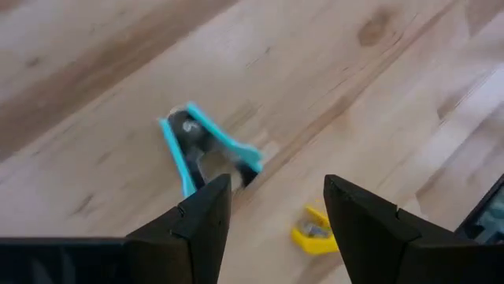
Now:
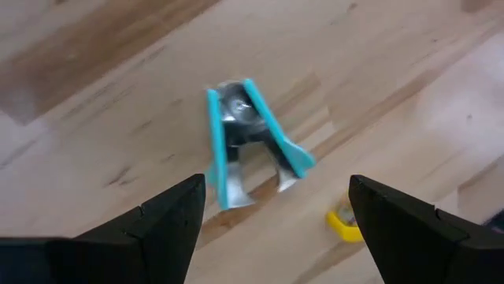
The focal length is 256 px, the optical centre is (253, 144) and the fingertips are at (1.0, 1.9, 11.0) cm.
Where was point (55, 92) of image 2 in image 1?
[27, 134]
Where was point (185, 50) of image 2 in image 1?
[136, 90]
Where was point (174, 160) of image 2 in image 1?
[135, 185]
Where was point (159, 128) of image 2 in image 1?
[119, 157]
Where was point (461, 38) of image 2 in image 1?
[368, 64]
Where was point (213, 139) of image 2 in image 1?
[173, 155]
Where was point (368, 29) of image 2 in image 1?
[286, 64]
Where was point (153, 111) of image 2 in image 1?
[112, 143]
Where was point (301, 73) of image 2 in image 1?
[237, 102]
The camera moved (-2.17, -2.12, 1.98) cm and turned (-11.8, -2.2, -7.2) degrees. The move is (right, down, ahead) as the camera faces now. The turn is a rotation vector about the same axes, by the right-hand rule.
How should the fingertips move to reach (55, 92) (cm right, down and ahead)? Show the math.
Match in image 1: (27, 134)
Lens distortion: small
Without the rotation = (27, 134) rotated by (11.8, 2.2, 7.2) degrees = (42, 53)
Parallax in y = 53 - 92 = -39 px
Pixels from centre = 53 - 144 = -91 px
Depth = (focal length × move down - pixels from centre × move ahead) / parallax = (256 × (-2.12) - (-91) × 1.98) / (-39) = (-542.72 - (-180.18)) / (-39) = -362.54 / (-39) = 9.3 cm
Right of the camera = (x - centre x) × depth / focal length = (55 - 253) × 9.3 / 256 = -7.2 cm
Down from the camera = (y - centre y) × depth / focal length = (92 - 144) × 9.3 / 256 = -1.9 cm
Offset = (right, down, depth) - fingertips = (-7.2, -1.9, 9.3) - (1.0, 1.9, 11.0) = (-8.2, -3.8, -1.7) cm
If I closed now, would that point be between the fingertips? no
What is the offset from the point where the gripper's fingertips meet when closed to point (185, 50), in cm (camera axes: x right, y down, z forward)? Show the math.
Match in image 1: (136, 90)
Lens distortion: small
Without the rotation = (136, 90) rotated by (11.8, 2.2, 7.2) degrees = (151, 18)
Parallax in x = 151 - 185 = -34 px
Pixels from centre = 151 - 253 = -102 px
Depth = (focal length × move right - pixels from centre × move ahead) / parallax = (256 × (-2.17) - (-102) × 1.98) / (-34) = (-555.52 - (-201.96)) / (-34) = -353.56 / (-34) = 10.4 cm
Right of the camera = (x - centre x) × depth / focal length = (185 - 253) × 10.4 / 256 = -2.8 cm
Down from the camera = (y - centre y) × depth / focal length = (50 - 144) × 10.4 / 256 = -3.8 cm
Offset = (right, down, depth) - fingertips = (-2.8, -3.8, 10.4) - (1.0, 1.9, 11.0) = (-3.8, -5.7, -0.6) cm
If I closed now, would that point be between the fingertips? no
